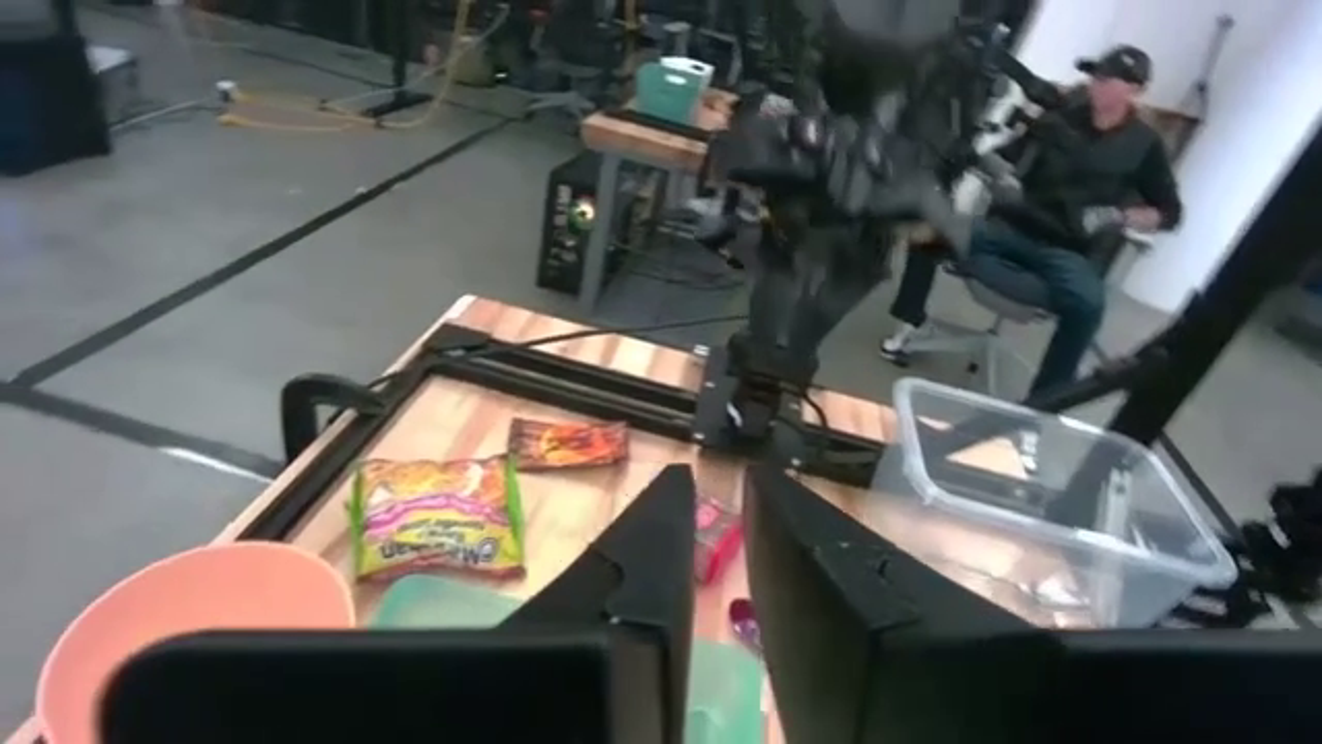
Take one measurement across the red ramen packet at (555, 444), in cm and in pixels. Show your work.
True size ≈ 12.1 cm
Edge pixels: (509, 444), (626, 444)
Size in pixels = 626 − 509 = 117 px
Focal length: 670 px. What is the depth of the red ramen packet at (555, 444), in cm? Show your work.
Depth = focal length × true size ÷ size in pixels = 670 × 12.1 ÷ 117 = 69.3 cm
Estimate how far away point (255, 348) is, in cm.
213.5
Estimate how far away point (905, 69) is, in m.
0.370
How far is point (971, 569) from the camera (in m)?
0.569
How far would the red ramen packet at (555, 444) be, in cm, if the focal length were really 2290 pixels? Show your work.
Depth = focal length × true size ÷ size in pixels = 2290 × 12.1 ÷ 117 = 236.8 cm
